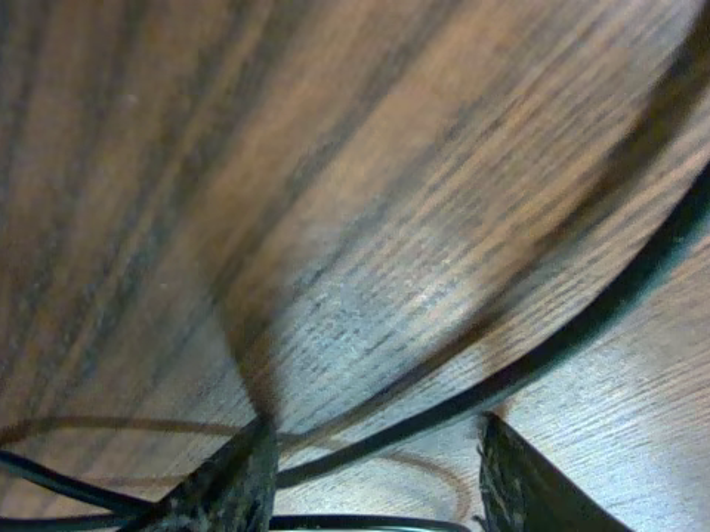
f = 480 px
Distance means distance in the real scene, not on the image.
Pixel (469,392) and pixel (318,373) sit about 0.03 metres from each other.
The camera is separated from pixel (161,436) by 0.11 metres.
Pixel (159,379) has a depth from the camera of 0.09 metres.
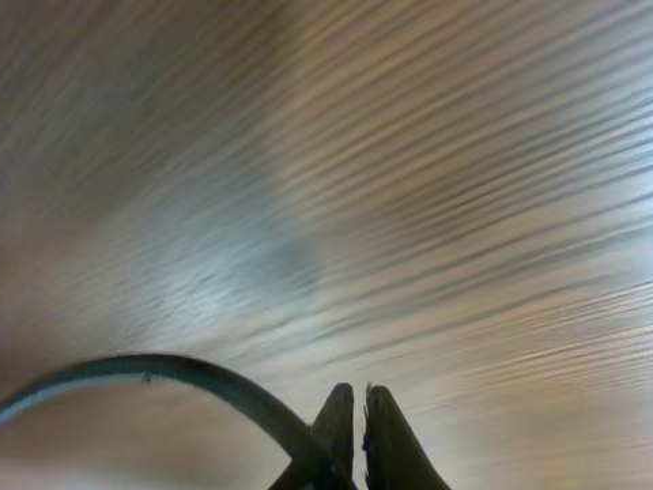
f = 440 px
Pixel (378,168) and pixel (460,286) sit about 0.04 metres from each other.
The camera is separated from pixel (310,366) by 0.14 metres.
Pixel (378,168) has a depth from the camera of 0.09 metres.
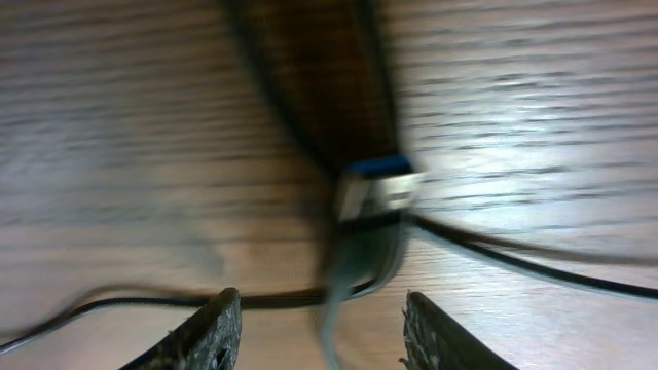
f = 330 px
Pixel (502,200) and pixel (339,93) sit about 0.05 metres from each other.
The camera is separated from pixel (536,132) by 0.07 metres.
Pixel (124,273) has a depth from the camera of 0.10 metres.
